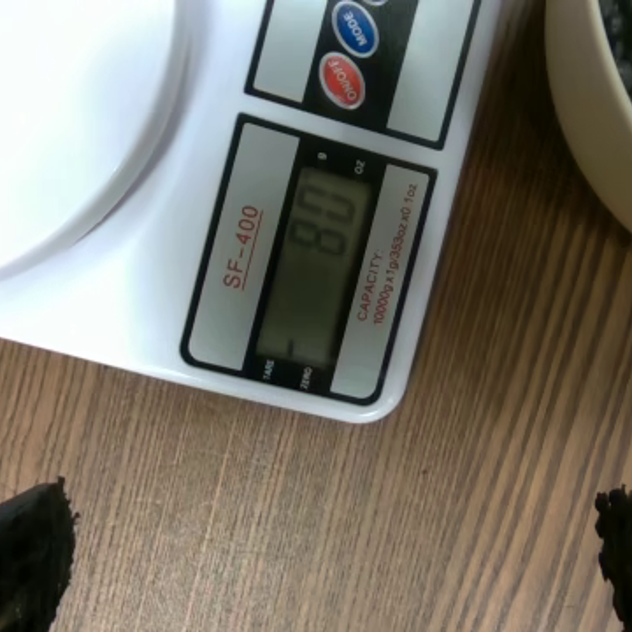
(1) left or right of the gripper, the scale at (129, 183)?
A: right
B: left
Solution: B: left
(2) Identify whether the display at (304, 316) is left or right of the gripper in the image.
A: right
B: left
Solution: B: left
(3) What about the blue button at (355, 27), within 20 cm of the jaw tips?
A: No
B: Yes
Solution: B: Yes
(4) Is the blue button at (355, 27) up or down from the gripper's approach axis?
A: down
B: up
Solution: B: up
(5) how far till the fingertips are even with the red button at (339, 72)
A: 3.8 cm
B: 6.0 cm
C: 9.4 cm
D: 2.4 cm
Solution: C: 9.4 cm
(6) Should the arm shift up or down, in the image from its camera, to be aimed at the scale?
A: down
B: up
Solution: B: up
